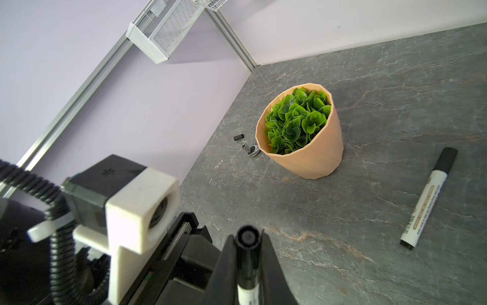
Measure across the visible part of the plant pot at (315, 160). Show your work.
Actual size: about 13.2 cm
Edges: (257, 144), (339, 123)
Size in pixels = sqrt((339 - 257)^2 + (144 - 123)^2) = 85 px
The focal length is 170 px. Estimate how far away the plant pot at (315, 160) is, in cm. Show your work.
Depth = focal length * actual size / size in pixels = 170 * 13.2 / 85 = 26.4 cm
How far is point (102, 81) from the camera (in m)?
0.494
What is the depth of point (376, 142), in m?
0.296
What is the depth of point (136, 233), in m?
0.082
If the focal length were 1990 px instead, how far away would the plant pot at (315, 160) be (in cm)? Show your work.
Depth = focal length * actual size / size in pixels = 1990 * 13.2 / 85 = 309.0 cm
